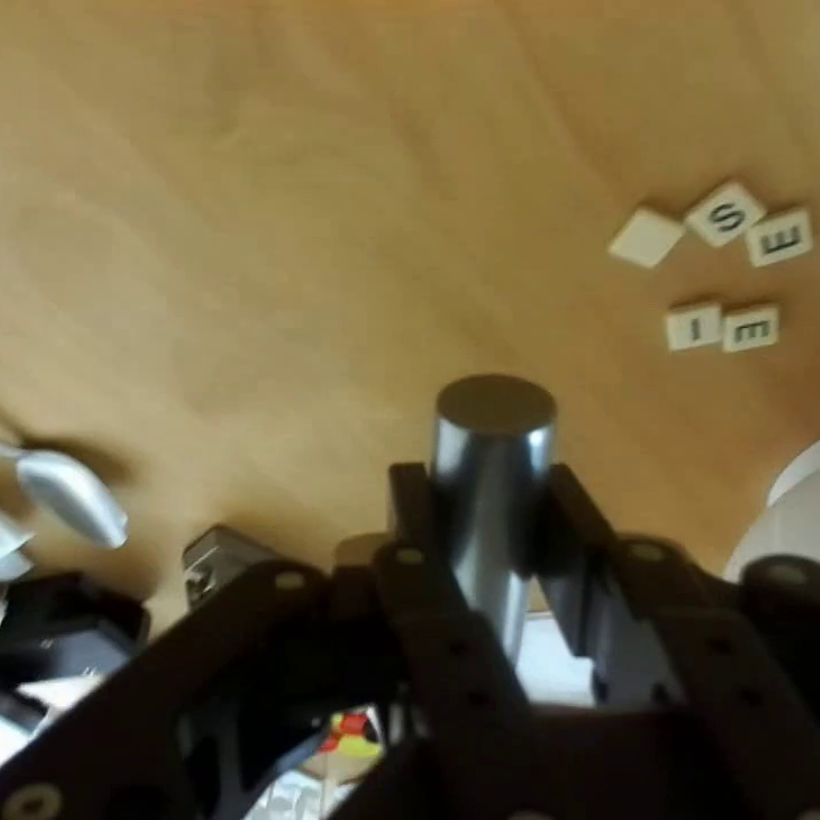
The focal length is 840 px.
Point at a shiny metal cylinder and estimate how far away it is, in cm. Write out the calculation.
Pixel: (494, 408)
Opposite edges: (436, 510), (535, 519)
Apparent size = sqrt((535 - 436)^2 + (519 - 510)^2) = 99 px
Physical size: about 1.7 cm
Distance from the camera = focal length * physical size / apparent size = 840 * 1.7 / 99 = 14.4 cm
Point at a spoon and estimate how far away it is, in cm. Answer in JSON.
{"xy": [59, 482], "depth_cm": 40.6}
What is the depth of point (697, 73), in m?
0.251
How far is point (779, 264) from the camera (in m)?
0.299
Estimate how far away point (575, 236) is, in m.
0.295
